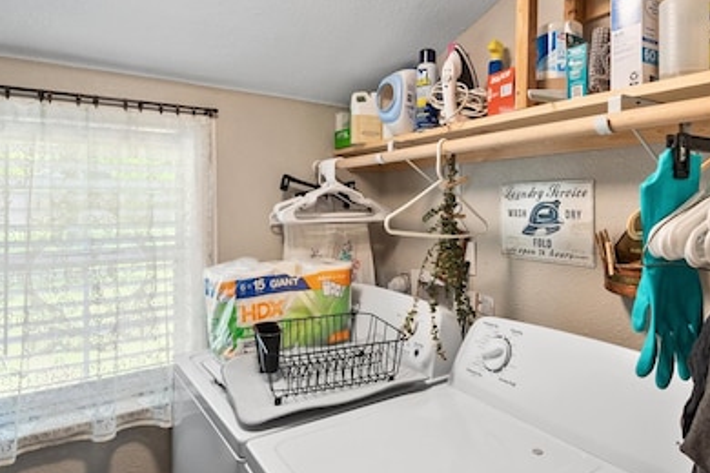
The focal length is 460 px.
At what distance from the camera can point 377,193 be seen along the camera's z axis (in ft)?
7.08

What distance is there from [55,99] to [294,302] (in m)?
1.02

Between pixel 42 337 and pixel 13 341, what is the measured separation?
7 centimetres

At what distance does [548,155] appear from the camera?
1310mm

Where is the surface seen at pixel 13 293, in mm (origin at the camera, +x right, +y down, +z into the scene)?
(-1042, 170, 1581)

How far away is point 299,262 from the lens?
172 centimetres

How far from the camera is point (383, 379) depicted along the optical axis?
1316 mm

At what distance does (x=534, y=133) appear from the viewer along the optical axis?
96 cm

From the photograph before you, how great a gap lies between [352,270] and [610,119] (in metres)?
1.21

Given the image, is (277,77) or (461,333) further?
(277,77)

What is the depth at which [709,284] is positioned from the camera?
3.19 feet

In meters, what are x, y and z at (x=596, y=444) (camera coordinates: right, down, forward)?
(0.50, 0.42, 0.91)

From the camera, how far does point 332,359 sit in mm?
1472

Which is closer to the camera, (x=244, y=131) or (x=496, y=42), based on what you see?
(x=496, y=42)

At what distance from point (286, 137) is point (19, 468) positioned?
1452mm

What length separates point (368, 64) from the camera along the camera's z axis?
1761mm

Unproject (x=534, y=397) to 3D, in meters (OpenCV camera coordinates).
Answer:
(0.42, 0.37, 1.06)

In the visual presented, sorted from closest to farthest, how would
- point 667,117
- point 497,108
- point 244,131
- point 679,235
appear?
1. point 679,235
2. point 667,117
3. point 497,108
4. point 244,131

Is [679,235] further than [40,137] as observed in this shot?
No

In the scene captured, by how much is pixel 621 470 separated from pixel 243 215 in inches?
61.1

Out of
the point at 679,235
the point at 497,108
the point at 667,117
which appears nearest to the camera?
the point at 679,235

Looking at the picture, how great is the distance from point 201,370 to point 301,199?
690 millimetres

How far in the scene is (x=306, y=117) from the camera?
2048 millimetres
